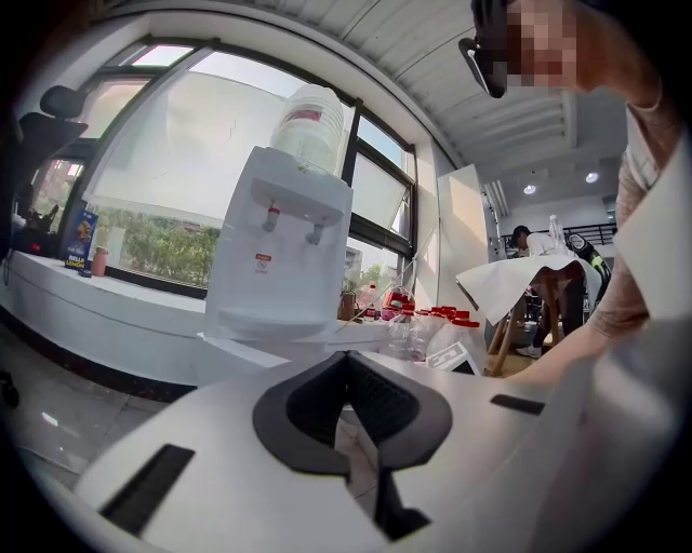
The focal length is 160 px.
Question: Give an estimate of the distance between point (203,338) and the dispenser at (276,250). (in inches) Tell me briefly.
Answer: roughly 9.4 inches

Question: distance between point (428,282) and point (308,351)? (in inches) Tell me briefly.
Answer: About 52.0 inches, straight-line.

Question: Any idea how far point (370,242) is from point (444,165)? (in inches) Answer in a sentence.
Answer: I'd say 62.8 inches.

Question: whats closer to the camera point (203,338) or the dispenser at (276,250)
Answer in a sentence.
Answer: The closer one is point (203,338).

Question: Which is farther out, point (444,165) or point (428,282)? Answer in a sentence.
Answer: That would be point (444,165).

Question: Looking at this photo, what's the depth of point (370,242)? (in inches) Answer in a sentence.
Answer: Point (370,242) sits about 53.4 inches away.

